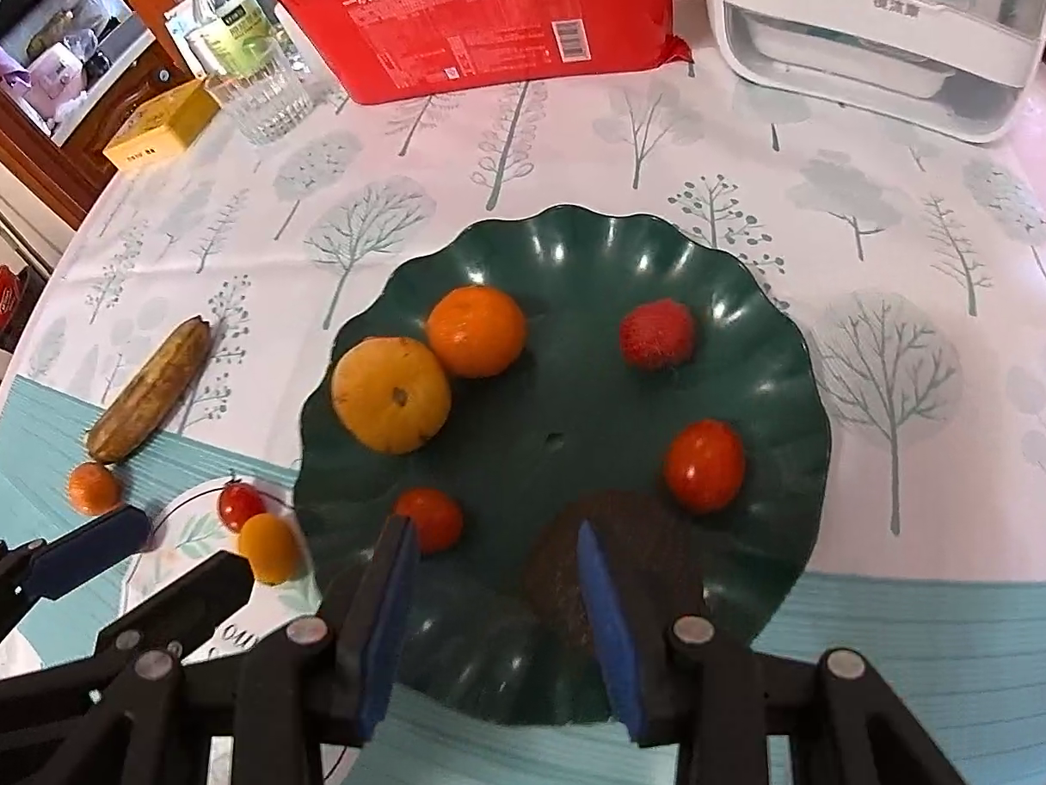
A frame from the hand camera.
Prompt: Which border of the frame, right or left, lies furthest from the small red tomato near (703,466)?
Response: Left.

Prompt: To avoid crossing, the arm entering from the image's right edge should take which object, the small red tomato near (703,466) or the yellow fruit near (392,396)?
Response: The small red tomato.

